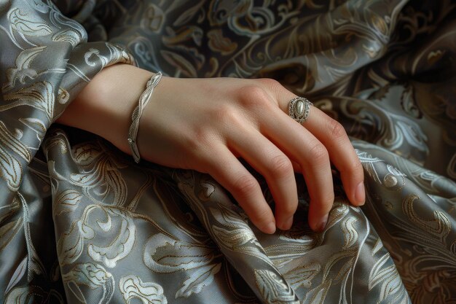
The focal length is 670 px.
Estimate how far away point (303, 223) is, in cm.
41.1
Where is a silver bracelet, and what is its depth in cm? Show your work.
Position in the image: (139, 113)
Edges: (133, 158), (159, 71)
Size in pixels = √((159 − 133)² + (158 − 71)²) = 91 px
Real size ≈ 5.6 cm
Depth = focal length × real size / size in pixels = 670 × 5.6 / 91 = 41.2 cm
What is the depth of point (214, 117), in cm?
40.4
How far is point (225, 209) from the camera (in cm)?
39.0
